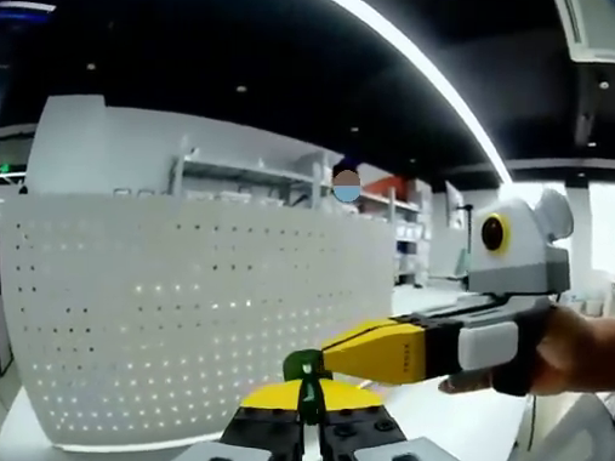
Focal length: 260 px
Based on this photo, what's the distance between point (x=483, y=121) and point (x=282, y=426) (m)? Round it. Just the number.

4.2

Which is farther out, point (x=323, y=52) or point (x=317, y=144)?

point (x=317, y=144)

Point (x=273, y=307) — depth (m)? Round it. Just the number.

0.4

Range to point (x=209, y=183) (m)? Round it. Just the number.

2.7

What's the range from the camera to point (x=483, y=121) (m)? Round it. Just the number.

2.9

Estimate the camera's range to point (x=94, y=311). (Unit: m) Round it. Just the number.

0.2

